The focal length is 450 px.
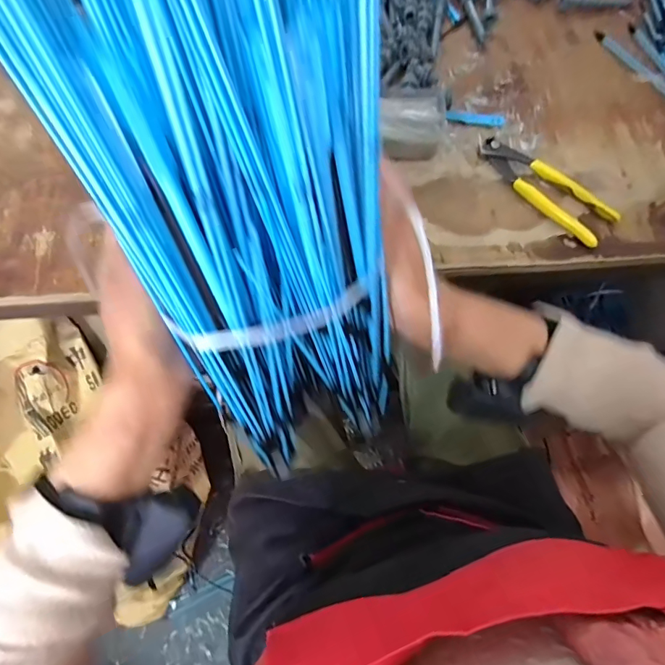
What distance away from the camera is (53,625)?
0.258 metres

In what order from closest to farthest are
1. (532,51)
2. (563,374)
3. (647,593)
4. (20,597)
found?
(647,593), (20,597), (563,374), (532,51)

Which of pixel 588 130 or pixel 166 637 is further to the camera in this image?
pixel 166 637

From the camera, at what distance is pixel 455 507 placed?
0.488 metres

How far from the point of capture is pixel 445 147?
54.3 cm

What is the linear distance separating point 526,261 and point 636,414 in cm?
19.9

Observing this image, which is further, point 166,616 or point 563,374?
point 166,616

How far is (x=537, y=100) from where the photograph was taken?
570mm

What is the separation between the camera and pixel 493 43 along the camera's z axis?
61.0 centimetres

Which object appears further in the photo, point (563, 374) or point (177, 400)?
point (563, 374)

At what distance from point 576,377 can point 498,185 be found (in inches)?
10.57

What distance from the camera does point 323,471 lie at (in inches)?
19.52

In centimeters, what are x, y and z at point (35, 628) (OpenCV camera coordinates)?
(-17.4, 17.5, 25.0)

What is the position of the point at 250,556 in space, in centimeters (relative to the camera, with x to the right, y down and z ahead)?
(-9.3, 25.7, 49.1)

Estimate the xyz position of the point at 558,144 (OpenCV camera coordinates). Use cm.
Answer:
(26.8, -21.8, 55.1)

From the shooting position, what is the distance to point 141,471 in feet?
0.914

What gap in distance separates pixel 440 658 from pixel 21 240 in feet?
1.789

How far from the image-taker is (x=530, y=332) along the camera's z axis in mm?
321

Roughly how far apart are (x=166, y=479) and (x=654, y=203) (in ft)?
2.743

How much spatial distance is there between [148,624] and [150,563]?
0.971 m

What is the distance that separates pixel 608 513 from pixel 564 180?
1.927 ft

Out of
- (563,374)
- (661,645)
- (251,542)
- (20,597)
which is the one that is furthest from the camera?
(251,542)

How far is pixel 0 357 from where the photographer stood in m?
0.728
